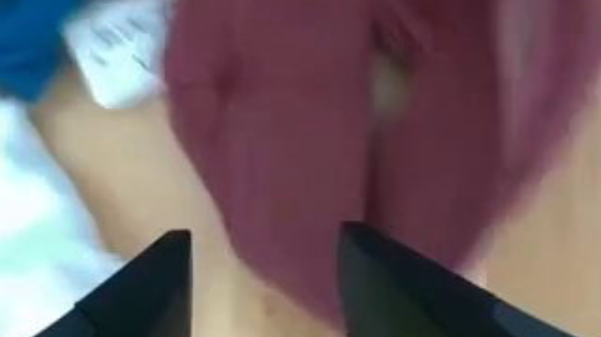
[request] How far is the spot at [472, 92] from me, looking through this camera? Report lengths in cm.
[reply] About 22.8 cm.
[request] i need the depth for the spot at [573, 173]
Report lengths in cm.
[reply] About 23.8 cm.
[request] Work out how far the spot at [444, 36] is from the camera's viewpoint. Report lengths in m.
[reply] About 0.230 m.
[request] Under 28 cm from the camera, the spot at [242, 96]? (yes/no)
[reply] Yes.
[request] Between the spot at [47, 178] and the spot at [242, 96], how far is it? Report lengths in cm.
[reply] About 7.7 cm.
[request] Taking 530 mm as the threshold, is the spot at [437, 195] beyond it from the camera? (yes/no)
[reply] No.
